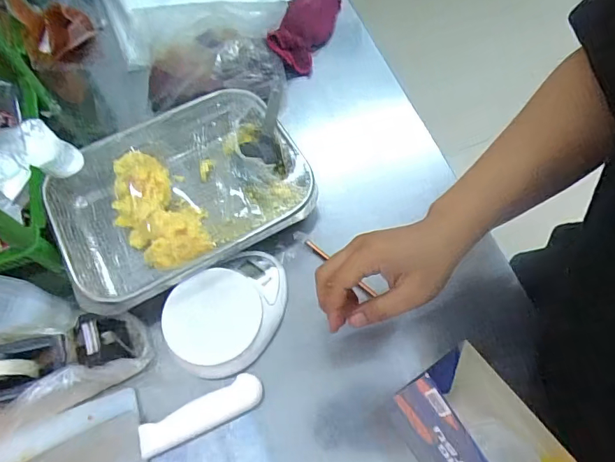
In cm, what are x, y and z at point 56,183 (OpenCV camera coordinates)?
(-30.2, -5.8, 53.2)

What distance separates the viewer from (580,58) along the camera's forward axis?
1.316ft

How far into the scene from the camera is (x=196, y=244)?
0.506m

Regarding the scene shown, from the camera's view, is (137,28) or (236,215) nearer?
(236,215)

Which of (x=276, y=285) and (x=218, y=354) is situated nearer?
(x=218, y=354)

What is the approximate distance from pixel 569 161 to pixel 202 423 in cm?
43.8

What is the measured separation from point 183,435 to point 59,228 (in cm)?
26.9

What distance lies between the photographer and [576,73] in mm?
403

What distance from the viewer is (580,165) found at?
407 mm

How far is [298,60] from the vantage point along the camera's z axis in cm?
66.7

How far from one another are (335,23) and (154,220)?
431 millimetres

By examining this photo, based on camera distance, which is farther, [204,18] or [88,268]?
[204,18]

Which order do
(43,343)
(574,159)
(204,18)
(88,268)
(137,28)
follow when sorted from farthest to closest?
(137,28) > (204,18) > (88,268) > (43,343) > (574,159)

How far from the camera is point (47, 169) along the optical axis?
0.532m

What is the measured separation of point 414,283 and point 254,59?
410 millimetres

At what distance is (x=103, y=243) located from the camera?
557mm

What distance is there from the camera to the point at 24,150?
0.541 m

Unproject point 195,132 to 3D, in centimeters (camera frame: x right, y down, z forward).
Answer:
(-14.8, -13.0, 58.6)

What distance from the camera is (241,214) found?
0.559m

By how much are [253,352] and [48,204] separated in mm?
296

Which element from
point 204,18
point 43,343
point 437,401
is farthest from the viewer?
point 204,18

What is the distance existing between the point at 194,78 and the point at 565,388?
59.3cm

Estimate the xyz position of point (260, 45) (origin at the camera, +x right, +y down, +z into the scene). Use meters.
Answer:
(-0.067, -0.262, 0.626)
